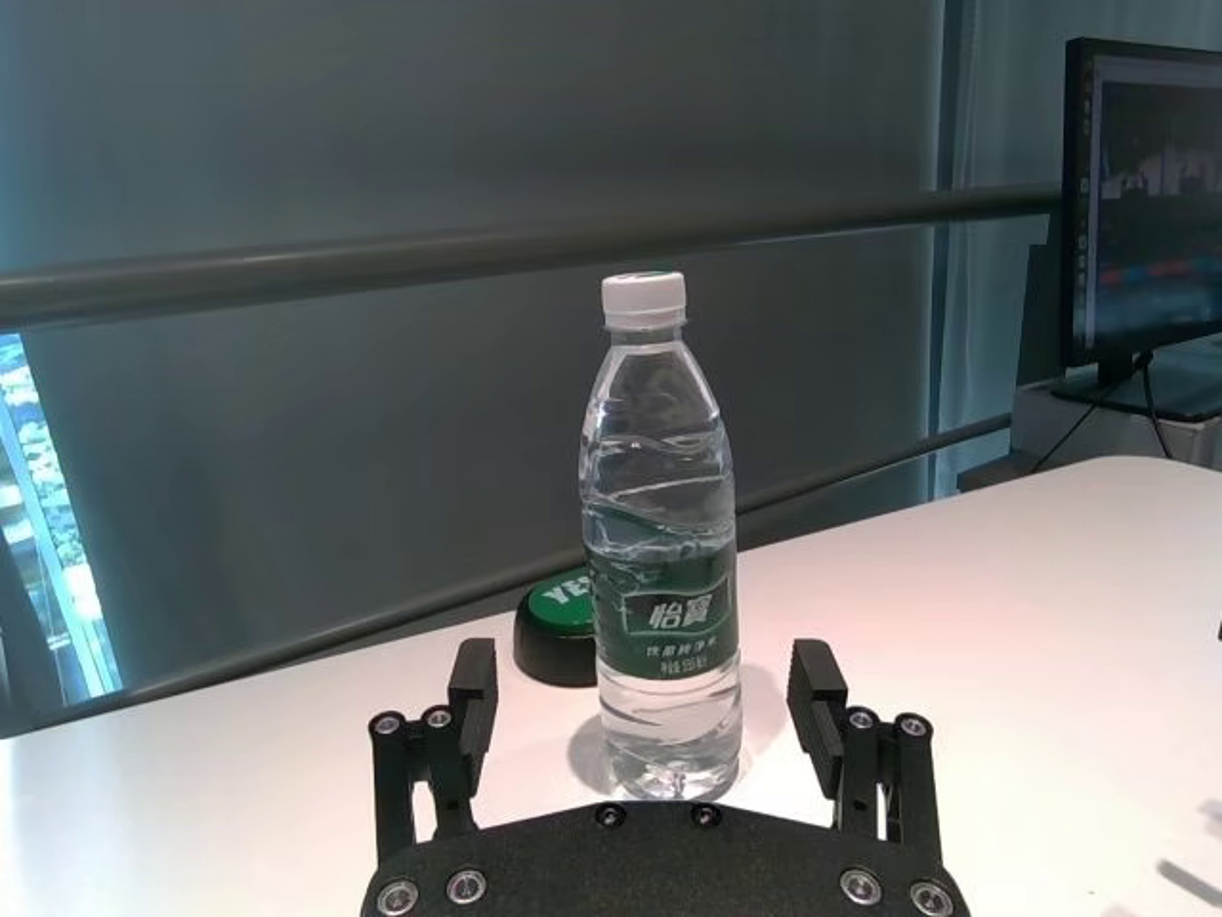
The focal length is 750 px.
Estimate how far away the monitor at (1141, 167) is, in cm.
88.3
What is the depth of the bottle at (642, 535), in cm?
29.9
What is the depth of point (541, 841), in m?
0.102
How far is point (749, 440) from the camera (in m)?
1.242
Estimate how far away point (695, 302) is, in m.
1.123
